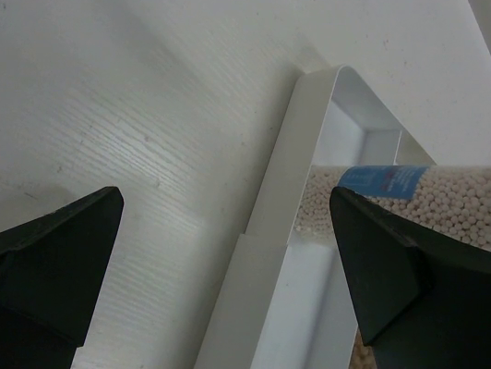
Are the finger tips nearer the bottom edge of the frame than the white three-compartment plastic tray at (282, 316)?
no
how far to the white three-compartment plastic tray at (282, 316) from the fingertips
148 mm
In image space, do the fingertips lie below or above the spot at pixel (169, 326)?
above
